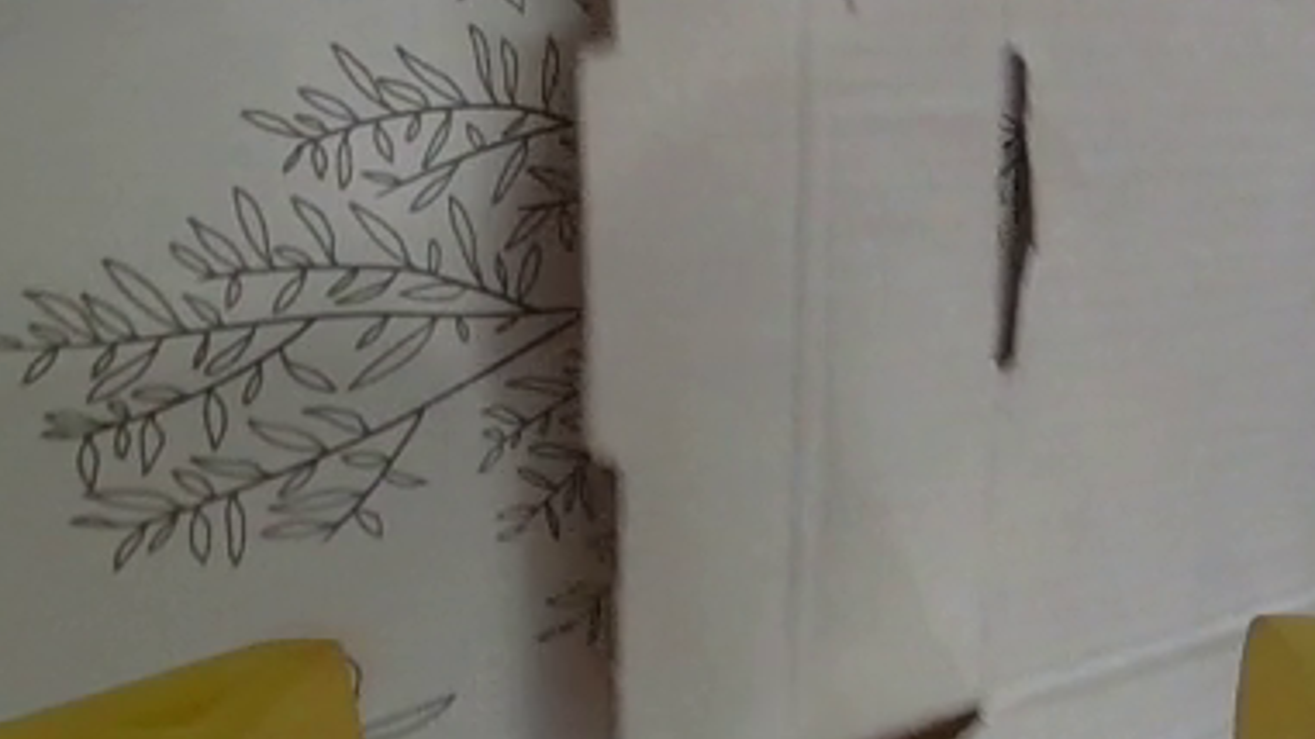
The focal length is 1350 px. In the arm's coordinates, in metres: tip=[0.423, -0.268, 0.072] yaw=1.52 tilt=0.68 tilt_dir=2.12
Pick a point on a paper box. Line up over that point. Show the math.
Paper box: at (1306, 60)
Where the gripper would land: (505, 502)
Gap right in the image: about 0.127 m
Gap up in the image: about 0.044 m
Image right, in the arm's axes = (cos(yaw), sin(yaw)) = (cos(1.52), sin(1.52)) = (0.051, 0.999)
Image up, in the arm's axes = (-sin(yaw), cos(yaw)) = (-0.999, 0.051)
Move = gap right * image right + gap up * image up = 0.127 * (0.051, 0.999) + 0.044 * (-0.999, 0.051) = (-0.037, 0.129) m
Target = tip + move = (0.423, -0.268) + (-0.037, 0.129) = (0.386, -0.139) m
Distance to move = sqrt((-0.037)^2 + 0.129^2) = 0.134 m
Already lined up (within 0.02 m)? 0.134 >= 0.02, so no
